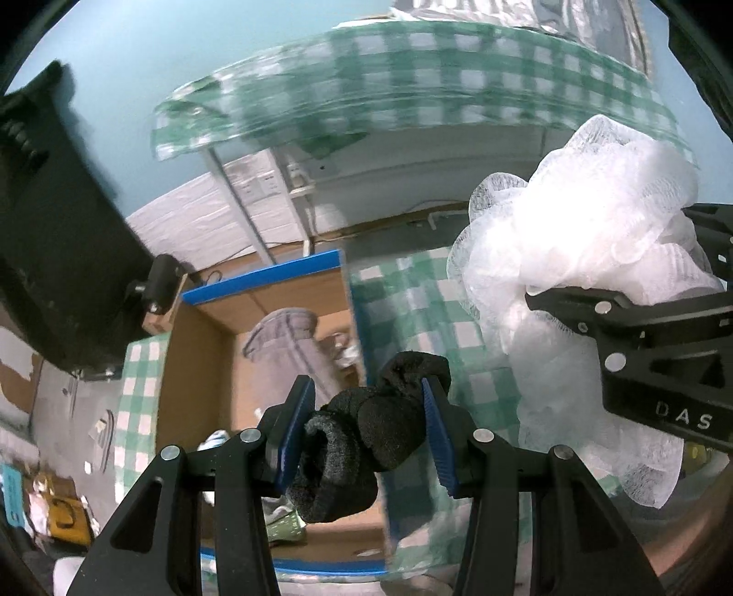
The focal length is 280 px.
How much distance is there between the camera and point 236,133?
1.038 ft

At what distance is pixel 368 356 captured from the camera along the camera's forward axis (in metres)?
0.341

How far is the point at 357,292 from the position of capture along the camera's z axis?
0.388m

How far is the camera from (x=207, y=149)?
1.156 ft

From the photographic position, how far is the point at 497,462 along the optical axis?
0.060 m

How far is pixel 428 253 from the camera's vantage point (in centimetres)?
38.7

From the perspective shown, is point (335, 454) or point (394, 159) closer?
point (335, 454)

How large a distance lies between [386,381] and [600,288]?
0.099 m

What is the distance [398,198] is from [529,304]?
2.920ft

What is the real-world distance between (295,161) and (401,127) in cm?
52.2

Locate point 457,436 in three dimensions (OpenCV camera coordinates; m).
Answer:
(0.028, 0.038, 0.075)

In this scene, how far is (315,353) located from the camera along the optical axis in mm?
266

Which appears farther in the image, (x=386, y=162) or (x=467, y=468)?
(x=386, y=162)

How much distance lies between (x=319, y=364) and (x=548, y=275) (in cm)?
21.5

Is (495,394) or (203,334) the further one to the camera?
(203,334)

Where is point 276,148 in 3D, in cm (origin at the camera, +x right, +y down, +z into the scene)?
(-25.8, -46.7, 69.8)

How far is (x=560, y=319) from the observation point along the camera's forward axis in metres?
0.095

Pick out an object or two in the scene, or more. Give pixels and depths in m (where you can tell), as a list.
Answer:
- black chair [60,229]
- big white mesh bath sponge [591,257]
- rolled dark grey sock [366,438]: 0.088 m
- grey cloth [293,339]: 0.267 m
- open cardboard box [275,284]: 0.320 m
- green-and-white checked cloth [412,312]: 0.348 m
